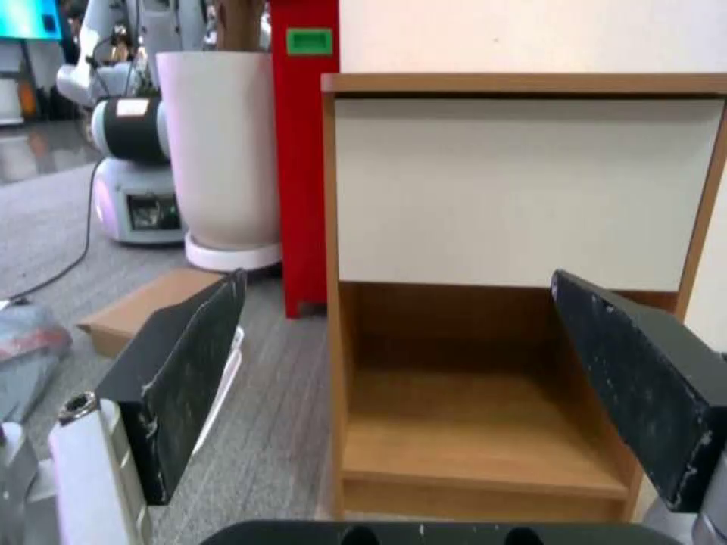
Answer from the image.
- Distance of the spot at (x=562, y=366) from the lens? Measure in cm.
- 64.6 centimeters
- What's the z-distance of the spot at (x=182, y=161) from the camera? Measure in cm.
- 97.5 centimeters
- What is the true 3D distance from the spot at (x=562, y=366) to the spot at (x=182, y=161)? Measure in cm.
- 95.7 centimeters
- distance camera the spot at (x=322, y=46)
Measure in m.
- 0.774 meters
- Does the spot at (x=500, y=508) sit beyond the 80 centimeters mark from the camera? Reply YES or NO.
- NO
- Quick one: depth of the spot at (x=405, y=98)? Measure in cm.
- 34.8 centimeters
